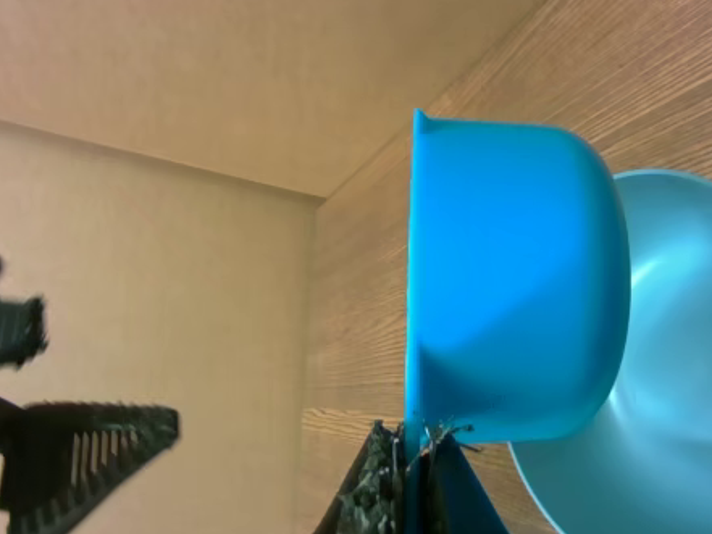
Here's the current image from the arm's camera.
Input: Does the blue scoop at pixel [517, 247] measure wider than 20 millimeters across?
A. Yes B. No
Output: A
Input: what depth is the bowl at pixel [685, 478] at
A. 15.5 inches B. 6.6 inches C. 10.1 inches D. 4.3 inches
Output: C
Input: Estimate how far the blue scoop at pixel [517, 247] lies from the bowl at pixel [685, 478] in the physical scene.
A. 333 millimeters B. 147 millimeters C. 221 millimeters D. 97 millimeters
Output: C
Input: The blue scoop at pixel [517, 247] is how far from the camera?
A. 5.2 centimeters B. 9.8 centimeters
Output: B
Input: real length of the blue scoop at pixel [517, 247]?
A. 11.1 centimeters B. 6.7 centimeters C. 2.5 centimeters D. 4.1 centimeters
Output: B
